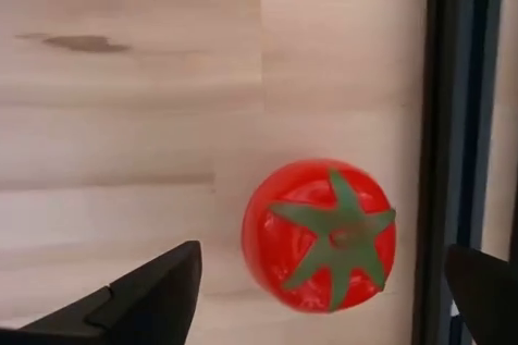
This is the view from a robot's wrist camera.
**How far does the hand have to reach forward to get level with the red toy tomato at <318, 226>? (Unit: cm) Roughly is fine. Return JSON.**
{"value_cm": 1}

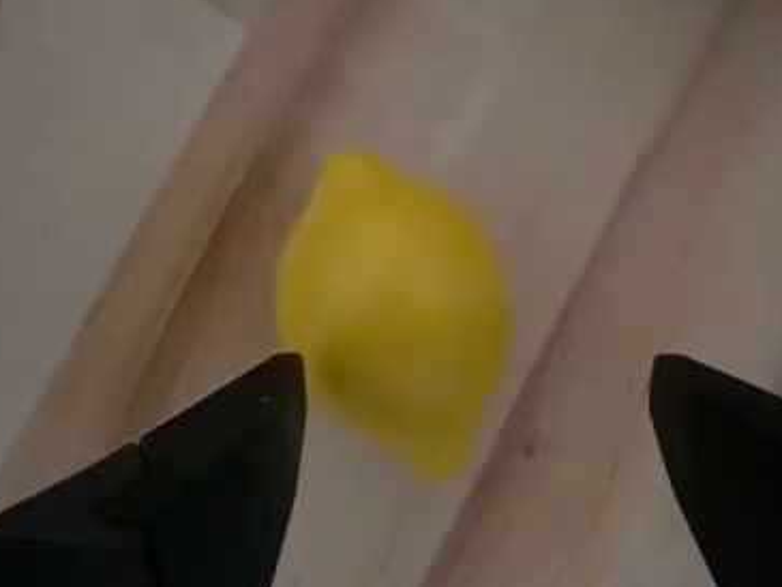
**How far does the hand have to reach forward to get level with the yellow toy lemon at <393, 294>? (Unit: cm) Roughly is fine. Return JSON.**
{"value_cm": 4}

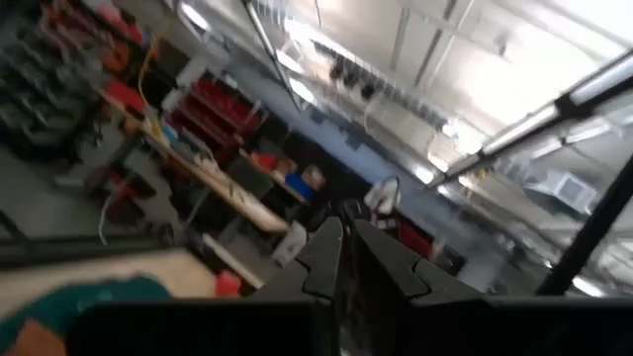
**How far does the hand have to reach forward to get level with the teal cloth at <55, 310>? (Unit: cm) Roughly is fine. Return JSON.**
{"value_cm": 19}

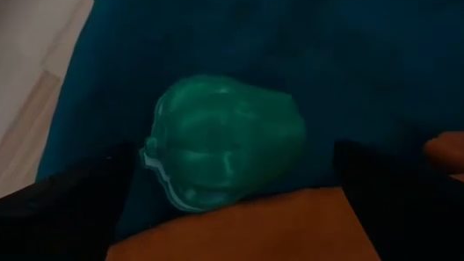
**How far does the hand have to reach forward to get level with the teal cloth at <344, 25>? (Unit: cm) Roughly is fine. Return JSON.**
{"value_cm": 3}

